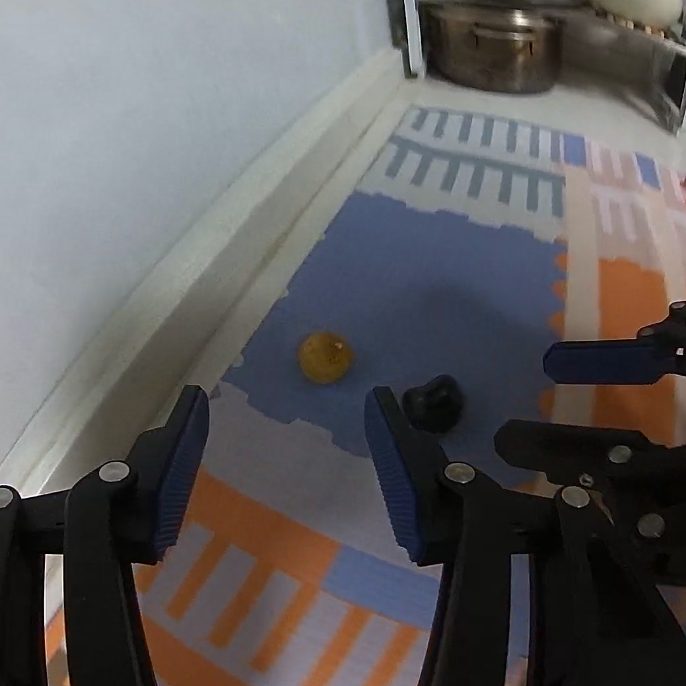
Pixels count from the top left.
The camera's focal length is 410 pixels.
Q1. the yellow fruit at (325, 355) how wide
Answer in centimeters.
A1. Approximately 2.8 cm.

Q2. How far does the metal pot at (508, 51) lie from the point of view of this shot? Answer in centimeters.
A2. Depth: 36.2 cm.

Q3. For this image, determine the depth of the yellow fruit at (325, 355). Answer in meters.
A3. 0.207 m from the camera.

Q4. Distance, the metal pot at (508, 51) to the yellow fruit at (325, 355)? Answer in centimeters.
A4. The distance is about 42.7 cm.

